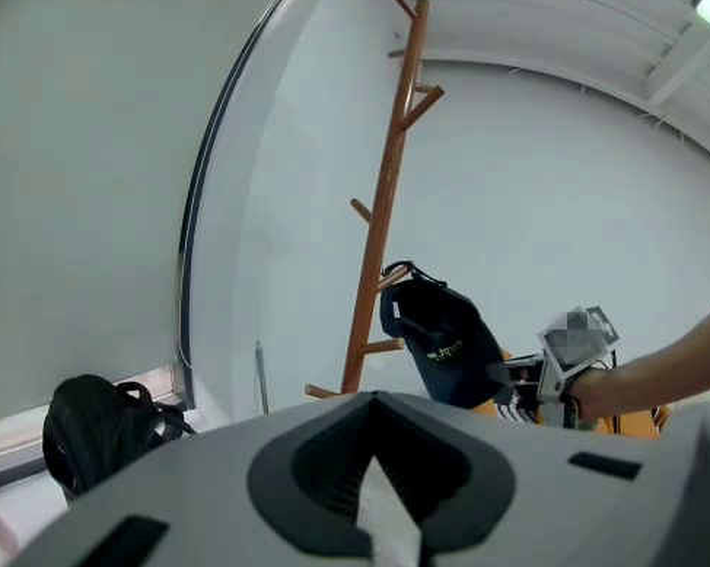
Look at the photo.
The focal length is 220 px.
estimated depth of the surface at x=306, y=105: 0.600 m.
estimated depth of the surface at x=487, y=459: 0.049 m.
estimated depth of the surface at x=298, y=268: 0.772 m.
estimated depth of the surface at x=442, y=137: 1.282 m.
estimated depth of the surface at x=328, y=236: 0.917 m.
